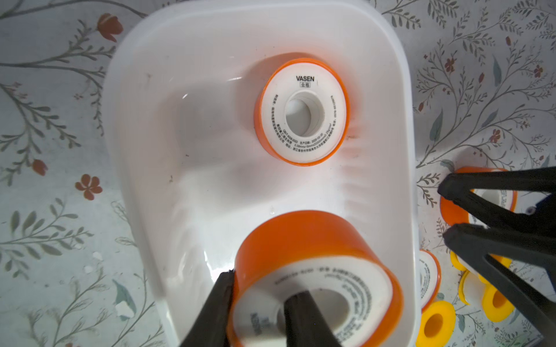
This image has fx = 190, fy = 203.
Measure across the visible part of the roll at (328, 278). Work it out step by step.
Actual size ≈ 6.2 cm
Edge pixels: (234, 278), (396, 278)
Size in pixels = 396 − 234 = 162 px
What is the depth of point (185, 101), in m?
0.139
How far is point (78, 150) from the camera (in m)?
0.134
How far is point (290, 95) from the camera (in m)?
0.137
